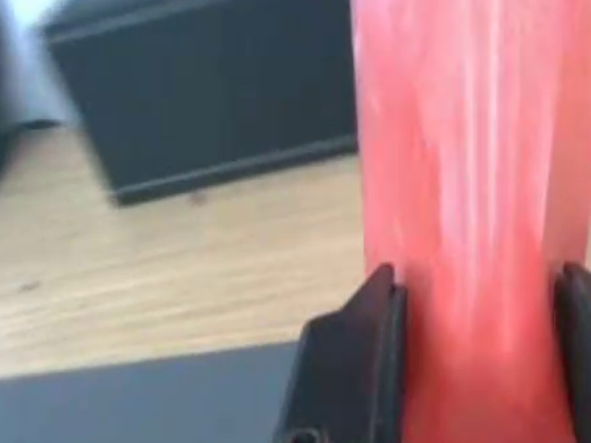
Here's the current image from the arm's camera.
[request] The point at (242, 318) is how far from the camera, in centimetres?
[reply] 32.6 centimetres
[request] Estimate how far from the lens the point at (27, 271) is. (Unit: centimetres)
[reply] 43.6 centimetres
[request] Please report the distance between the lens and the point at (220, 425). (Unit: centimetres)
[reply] 28.3 centimetres
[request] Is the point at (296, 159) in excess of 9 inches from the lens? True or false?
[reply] True
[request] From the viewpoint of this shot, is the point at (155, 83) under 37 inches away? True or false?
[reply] True
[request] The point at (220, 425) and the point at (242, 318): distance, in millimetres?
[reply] 53 millimetres
